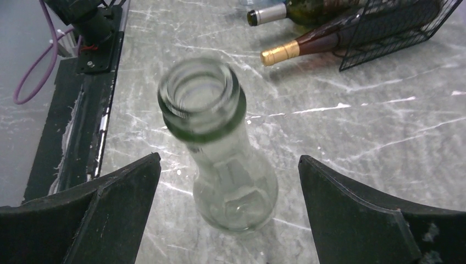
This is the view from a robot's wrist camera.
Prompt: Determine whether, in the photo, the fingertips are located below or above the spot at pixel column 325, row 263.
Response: above

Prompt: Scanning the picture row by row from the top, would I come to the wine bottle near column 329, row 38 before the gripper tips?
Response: yes

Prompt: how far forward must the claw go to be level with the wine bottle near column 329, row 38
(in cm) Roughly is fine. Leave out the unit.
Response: 31

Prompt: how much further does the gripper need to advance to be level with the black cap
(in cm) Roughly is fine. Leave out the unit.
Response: 36

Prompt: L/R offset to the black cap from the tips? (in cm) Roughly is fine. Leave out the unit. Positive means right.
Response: 3

